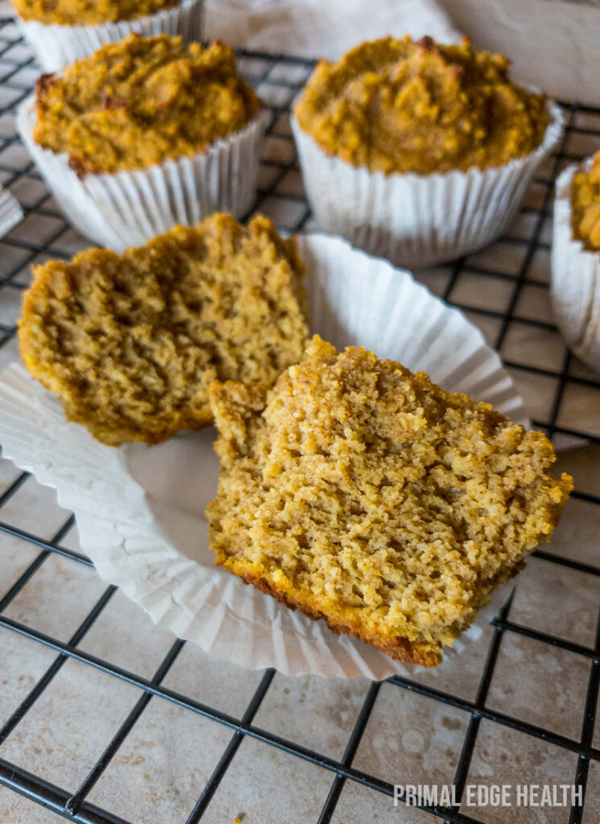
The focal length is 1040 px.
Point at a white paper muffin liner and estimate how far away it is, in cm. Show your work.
Pixel: (418, 201)
Edges: (312, 206), (522, 199)
Apparent span = sqrt((522 - 312)^2 + (206 - 199)^2) = 210 px
Physical span: about 5.5 cm
Distance = focal length * physical span / apparent span = 1040 * 5.5 / 210 = 27.2 cm
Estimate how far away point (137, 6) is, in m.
0.321
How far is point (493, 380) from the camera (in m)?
0.236
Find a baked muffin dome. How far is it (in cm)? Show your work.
Pixel: (421, 108)
Edges: (300, 100), (548, 115)
Apparent span = sqrt((548 - 300)^2 + (115 - 100)^2) = 248 px
Physical span: about 6.3 cm
Distance = focal length * physical span / apparent span = 1040 * 6.3 / 248 = 26.4 cm
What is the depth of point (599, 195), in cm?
24.7
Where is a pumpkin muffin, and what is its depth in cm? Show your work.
Pixel: (378, 498)
Edges: (217, 448), (535, 545)
Apparent span = sqrt((535 - 217)^2 + (545 - 448)^2) = 332 px
Physical span: about 6.5 cm
Distance = focal length * physical span / apparent span = 1040 * 6.5 / 332 = 20.4 cm
